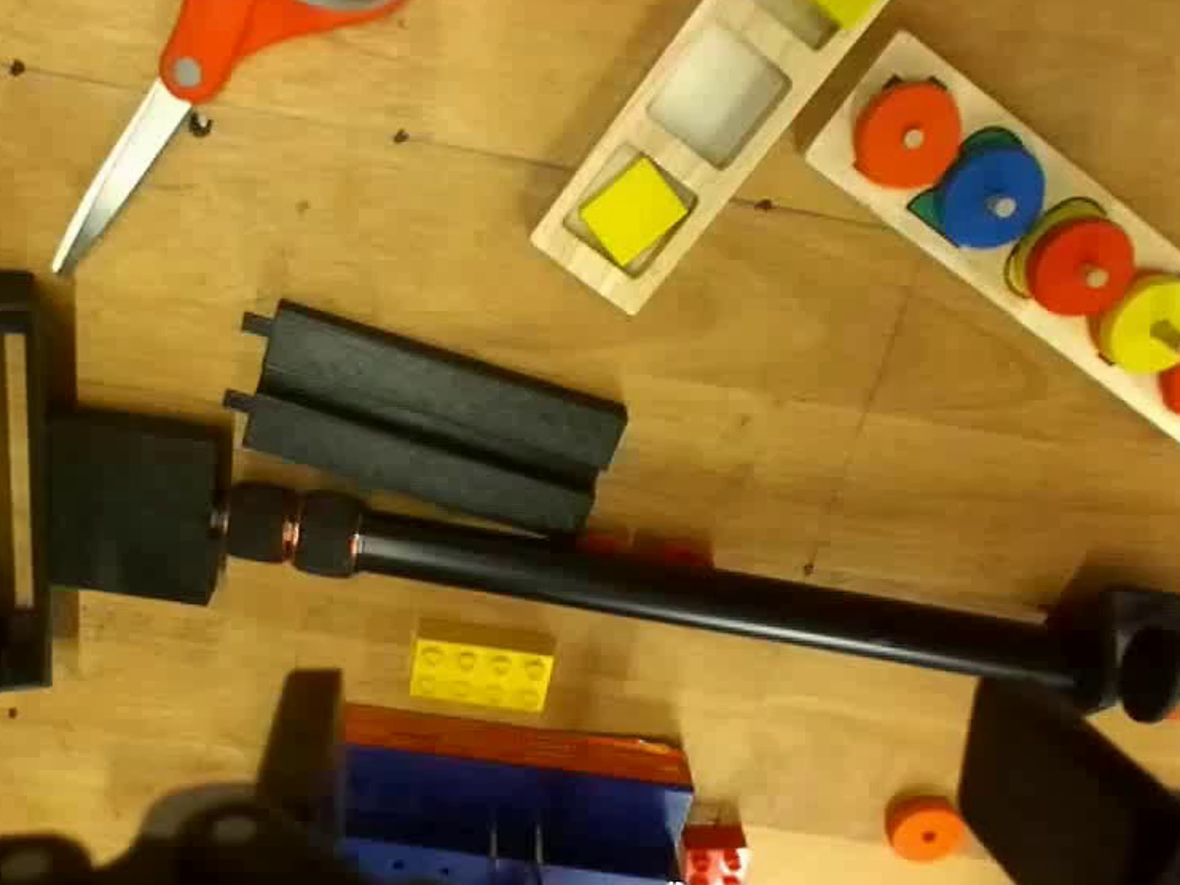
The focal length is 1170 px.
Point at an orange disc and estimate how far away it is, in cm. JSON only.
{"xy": [906, 128], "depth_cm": 42.6}
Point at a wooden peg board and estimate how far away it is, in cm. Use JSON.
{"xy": [637, 136], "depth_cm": 43.8}
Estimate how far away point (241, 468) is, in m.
0.517
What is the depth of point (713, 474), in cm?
51.6
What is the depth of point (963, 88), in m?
0.428
